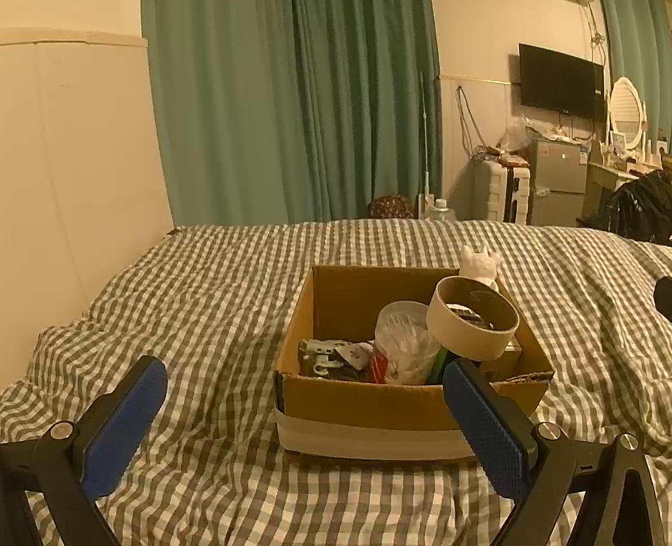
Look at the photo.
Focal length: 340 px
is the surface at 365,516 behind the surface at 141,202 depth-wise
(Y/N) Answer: N
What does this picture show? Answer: An open cardboard box of odds and ends, with a roll of tape on top, sits on a bed with checked bedding in a room with green curtains, seen from between two blue-padded gripper fingers.
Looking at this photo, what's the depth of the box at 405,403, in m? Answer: 0.218
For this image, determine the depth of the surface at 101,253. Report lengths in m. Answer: 0.513
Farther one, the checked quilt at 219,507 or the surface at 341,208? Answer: surface at 341,208
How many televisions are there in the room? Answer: Just one.
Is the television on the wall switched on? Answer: No, its screen is dark.
